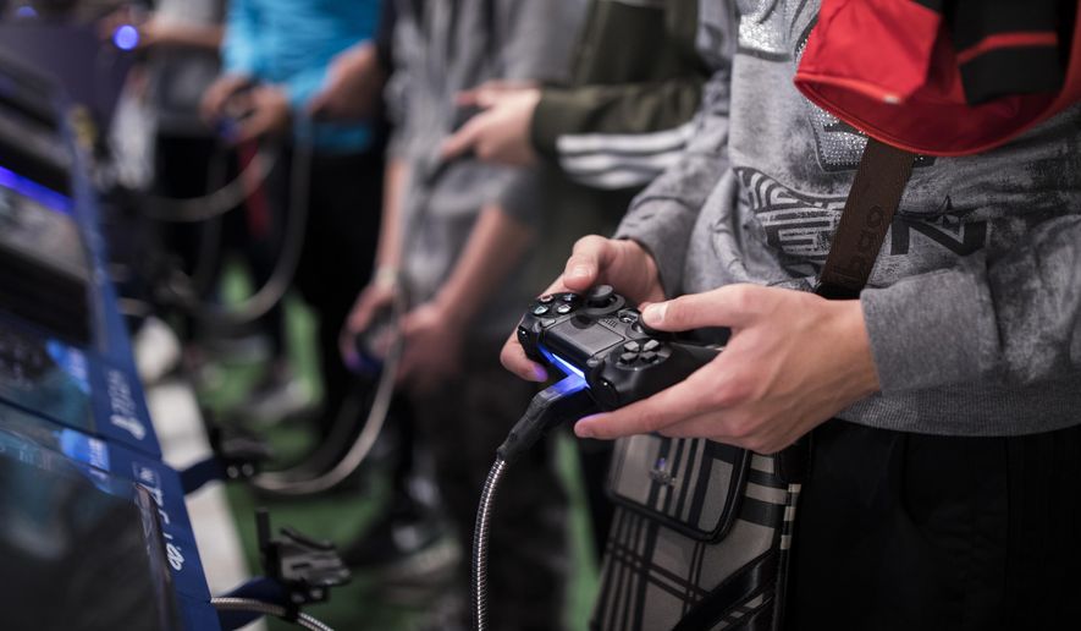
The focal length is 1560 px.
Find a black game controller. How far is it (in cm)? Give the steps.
Location: (608, 346)
Opposite edges: (523, 319), (694, 371)
Size in the image = √((694 - 523)² + (371 - 319)²) = 179 px
Physical size ≈ 13.0 cm
Depth = focal length · physical size / size in the image = 1560 · 13.0 / 179 = 113.3 cm
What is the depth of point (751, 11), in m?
1.267
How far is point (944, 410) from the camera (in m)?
1.196
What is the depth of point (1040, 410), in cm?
119.6
